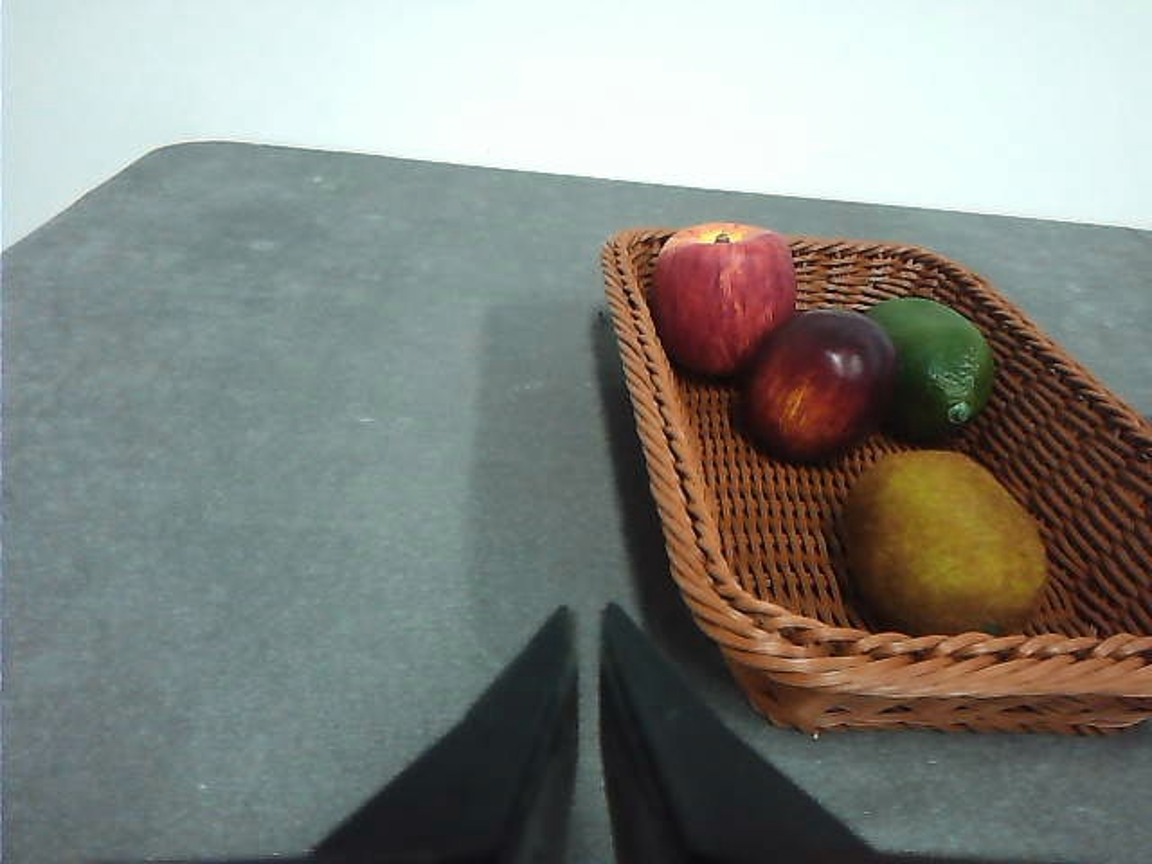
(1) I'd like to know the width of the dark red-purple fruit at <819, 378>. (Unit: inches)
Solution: 2.6 in
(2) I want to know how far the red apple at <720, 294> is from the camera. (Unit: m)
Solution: 0.364 m
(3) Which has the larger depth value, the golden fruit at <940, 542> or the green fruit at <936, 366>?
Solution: the green fruit
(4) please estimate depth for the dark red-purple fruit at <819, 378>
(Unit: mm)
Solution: 324 mm
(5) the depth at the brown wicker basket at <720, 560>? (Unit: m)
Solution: 0.215 m
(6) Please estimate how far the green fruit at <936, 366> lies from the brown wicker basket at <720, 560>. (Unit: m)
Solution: 0.185 m
